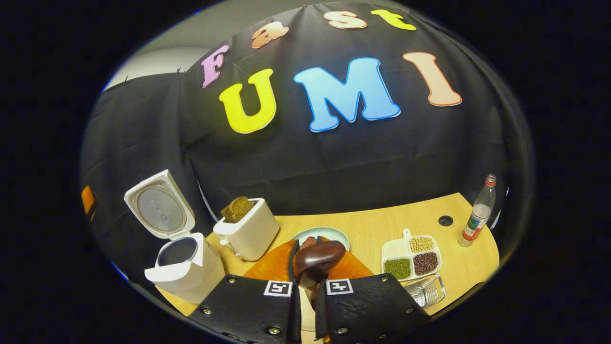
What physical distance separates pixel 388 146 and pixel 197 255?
0.72m

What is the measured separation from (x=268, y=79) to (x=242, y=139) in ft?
1.10

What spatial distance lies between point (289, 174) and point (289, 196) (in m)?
0.12

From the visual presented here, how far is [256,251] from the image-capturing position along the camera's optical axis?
1.422ft

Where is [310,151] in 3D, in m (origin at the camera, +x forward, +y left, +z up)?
(0.593, -0.014, 0.104)

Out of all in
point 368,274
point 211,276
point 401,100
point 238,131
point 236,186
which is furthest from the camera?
point 236,186

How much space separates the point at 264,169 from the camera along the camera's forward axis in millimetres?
680

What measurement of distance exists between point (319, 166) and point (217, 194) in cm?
65.8

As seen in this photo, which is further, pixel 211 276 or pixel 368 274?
pixel 211 276

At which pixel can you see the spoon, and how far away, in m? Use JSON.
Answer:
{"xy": [319, 260], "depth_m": 0.080}

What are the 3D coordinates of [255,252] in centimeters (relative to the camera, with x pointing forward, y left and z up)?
(43.0, 16.9, -29.1)

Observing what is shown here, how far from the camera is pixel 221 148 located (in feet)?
2.29

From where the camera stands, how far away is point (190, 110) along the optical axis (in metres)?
0.66

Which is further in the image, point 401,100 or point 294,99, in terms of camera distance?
point 294,99

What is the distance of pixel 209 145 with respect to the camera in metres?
0.71

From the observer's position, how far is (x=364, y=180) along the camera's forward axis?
564 millimetres

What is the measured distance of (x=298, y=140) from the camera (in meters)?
0.59

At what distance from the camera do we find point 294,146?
606 mm
